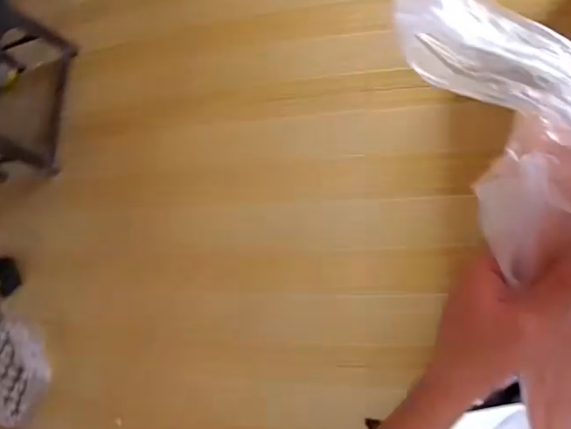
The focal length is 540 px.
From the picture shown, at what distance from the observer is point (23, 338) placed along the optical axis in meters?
1.963

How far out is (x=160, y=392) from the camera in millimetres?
1663

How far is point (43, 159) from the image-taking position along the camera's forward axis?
1.963m

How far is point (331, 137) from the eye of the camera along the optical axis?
1582 mm
